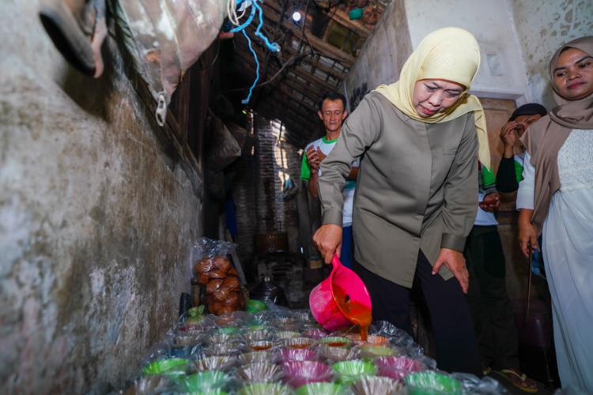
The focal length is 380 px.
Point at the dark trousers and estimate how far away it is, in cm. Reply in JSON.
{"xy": [491, 299], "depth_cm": 223.0}
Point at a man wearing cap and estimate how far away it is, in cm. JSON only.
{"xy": [494, 262], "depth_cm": 230.5}
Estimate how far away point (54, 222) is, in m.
0.92
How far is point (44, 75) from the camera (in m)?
0.90
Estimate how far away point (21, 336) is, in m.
0.85
